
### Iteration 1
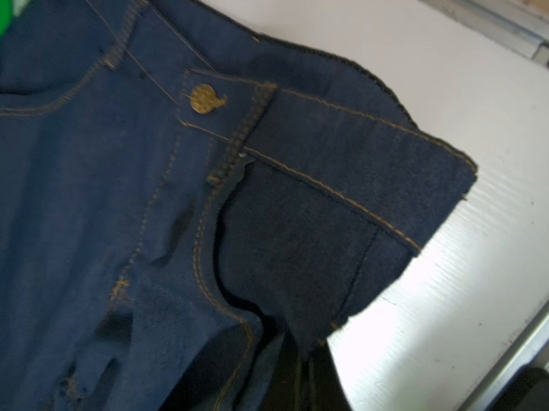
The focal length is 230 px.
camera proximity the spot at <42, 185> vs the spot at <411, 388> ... the spot at <411, 388>
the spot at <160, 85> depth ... 17.4 centimetres

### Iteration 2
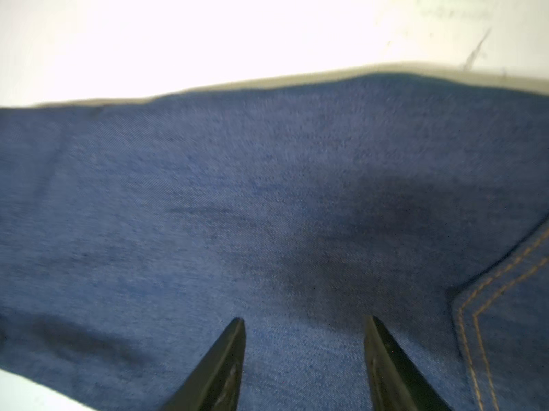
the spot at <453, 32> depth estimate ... 11.1 centimetres

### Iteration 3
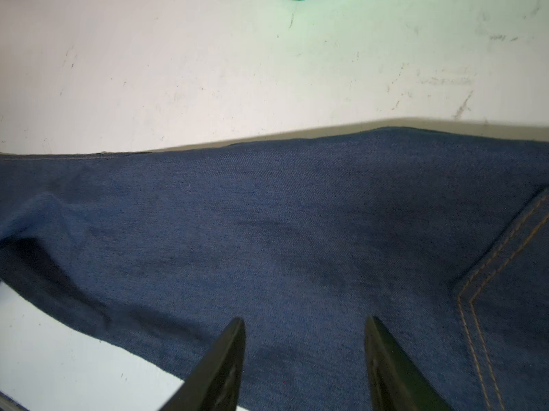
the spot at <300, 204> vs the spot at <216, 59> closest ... the spot at <300, 204>
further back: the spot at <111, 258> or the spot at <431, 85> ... the spot at <111, 258>
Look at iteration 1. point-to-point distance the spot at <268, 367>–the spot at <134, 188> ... 15.7 centimetres
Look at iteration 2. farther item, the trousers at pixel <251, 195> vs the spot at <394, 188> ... the trousers at pixel <251, 195>
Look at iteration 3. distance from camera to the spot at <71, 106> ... 35.9 centimetres
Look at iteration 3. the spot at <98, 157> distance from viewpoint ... 31.0 centimetres
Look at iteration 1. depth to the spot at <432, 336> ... 15.1 centimetres
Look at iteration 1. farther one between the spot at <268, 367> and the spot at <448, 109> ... the spot at <448, 109>
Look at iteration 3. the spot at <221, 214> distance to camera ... 21.7 centimetres
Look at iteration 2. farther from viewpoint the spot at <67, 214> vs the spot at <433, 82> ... the spot at <67, 214>
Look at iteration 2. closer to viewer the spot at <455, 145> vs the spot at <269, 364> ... the spot at <455, 145>
